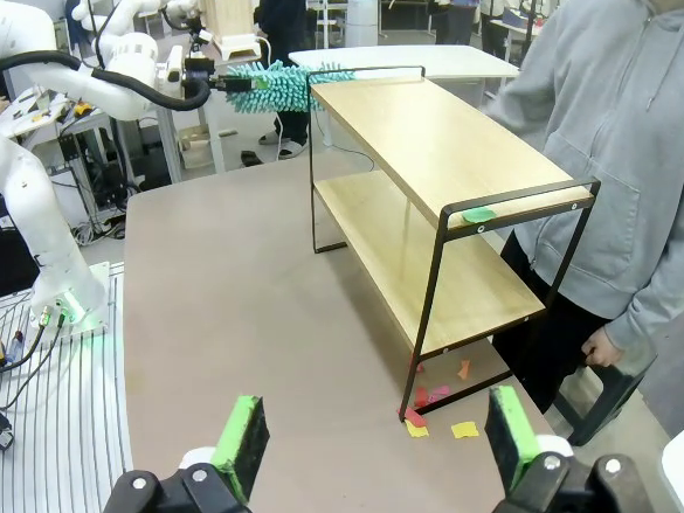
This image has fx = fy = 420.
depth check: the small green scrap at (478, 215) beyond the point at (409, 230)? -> Nope
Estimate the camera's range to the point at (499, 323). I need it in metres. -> Estimated at 0.50 m.
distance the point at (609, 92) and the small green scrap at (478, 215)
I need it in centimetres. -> Around 44 cm.
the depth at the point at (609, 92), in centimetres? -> 55 cm from the camera.
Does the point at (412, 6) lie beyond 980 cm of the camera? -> Nope
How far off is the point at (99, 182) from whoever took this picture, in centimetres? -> The point at (99, 182) sits about 218 cm away.
